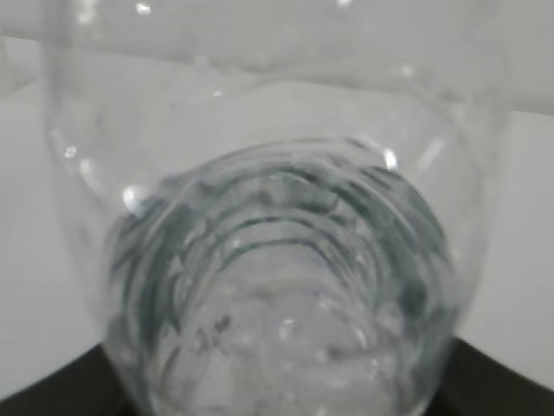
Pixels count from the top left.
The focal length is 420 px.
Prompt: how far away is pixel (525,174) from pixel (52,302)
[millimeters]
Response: about 337 mm

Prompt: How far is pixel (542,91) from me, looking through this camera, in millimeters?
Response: about 406 mm

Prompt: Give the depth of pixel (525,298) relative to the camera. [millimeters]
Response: about 236 mm

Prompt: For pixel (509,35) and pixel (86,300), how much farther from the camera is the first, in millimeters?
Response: about 146 mm

